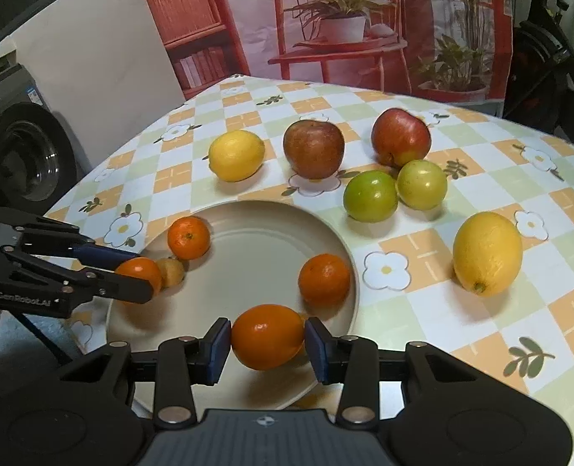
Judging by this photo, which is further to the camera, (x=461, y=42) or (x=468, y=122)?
(x=461, y=42)

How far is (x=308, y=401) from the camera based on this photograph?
17.4 cm

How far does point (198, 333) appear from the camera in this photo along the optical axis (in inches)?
8.80

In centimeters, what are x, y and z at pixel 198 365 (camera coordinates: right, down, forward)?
(-2.7, 4.1, 8.8)

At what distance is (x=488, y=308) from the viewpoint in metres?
0.196

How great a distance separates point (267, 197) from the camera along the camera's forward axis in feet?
1.079

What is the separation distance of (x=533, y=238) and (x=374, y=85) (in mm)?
869

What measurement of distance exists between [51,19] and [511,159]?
1480 mm

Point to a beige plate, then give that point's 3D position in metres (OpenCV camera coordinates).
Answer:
(267, 239), at (-0.017, 0.006, 0.276)

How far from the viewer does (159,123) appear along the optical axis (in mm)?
555

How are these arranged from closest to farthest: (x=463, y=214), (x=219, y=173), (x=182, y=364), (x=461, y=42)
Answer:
(x=182, y=364) → (x=463, y=214) → (x=219, y=173) → (x=461, y=42)

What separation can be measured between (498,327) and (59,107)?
153.8cm

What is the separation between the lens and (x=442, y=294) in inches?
8.44

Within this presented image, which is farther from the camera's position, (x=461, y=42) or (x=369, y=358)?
(x=461, y=42)

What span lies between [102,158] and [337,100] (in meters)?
1.220

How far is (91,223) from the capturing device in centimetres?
36.8

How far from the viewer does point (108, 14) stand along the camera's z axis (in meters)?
0.826

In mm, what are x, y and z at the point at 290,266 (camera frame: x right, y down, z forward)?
(3, 27, 254)
